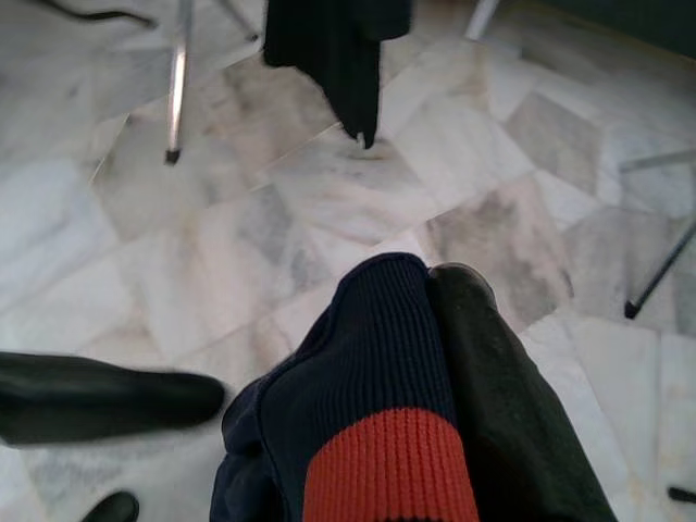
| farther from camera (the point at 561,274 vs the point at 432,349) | the point at 561,274 |
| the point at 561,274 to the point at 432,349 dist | 104.9 cm |
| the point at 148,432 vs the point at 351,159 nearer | the point at 148,432 |
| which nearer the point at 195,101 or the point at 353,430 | the point at 353,430 |
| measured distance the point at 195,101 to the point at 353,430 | 114.4 cm |
